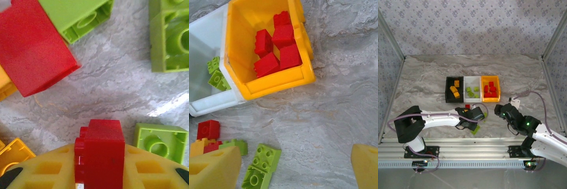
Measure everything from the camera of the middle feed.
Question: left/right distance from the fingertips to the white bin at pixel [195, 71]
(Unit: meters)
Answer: 0.199 m left

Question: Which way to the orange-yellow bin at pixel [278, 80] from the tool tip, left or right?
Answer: left

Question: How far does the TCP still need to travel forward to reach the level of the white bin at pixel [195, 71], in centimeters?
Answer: 22.9 cm

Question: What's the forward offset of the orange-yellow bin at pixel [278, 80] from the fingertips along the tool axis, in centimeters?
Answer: 14.6 cm

